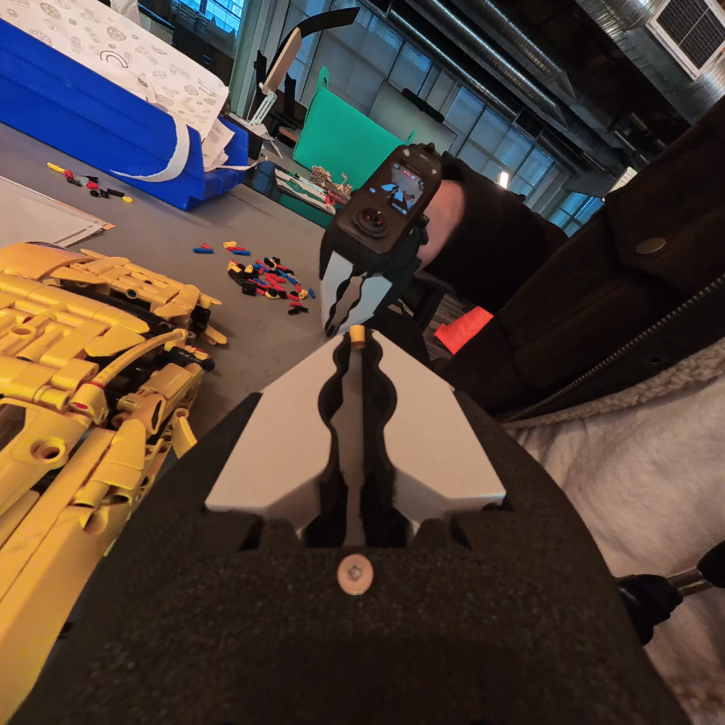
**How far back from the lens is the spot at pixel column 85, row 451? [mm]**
It's 119 millimetres away.

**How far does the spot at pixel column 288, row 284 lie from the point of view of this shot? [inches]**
Approximately 16.2 inches.

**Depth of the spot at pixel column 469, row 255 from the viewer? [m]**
That's 0.321 metres.

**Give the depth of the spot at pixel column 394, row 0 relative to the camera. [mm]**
4769 millimetres from the camera.

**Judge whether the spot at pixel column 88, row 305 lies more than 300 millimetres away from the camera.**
no

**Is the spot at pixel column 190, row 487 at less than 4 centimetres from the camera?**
no

